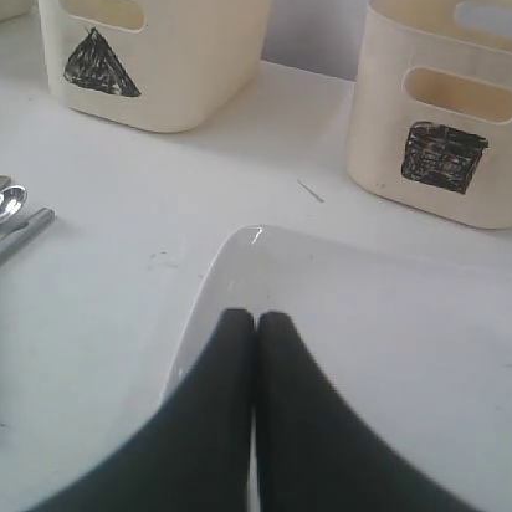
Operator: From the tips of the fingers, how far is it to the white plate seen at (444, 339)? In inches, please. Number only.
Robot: 11.3
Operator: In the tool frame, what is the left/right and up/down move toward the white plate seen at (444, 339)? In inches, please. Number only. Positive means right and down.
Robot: 4.7, 5.8
